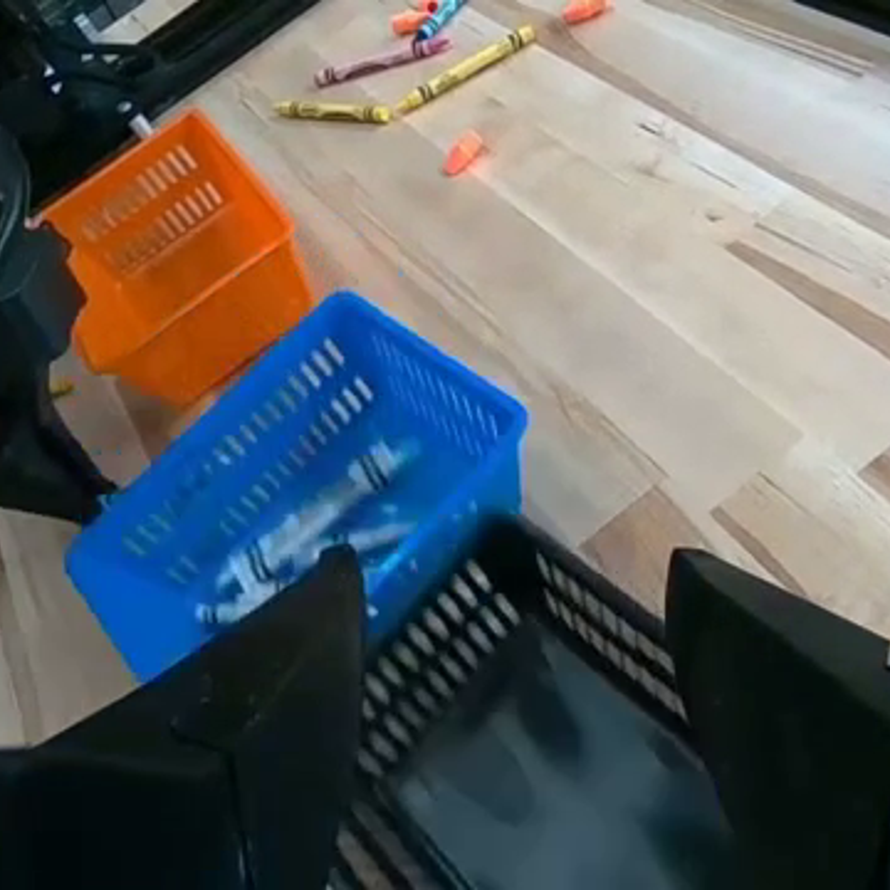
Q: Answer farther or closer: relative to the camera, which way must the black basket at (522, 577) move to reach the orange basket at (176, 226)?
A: farther
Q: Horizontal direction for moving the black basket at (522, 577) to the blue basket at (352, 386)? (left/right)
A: left
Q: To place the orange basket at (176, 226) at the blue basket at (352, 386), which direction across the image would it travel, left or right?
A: right
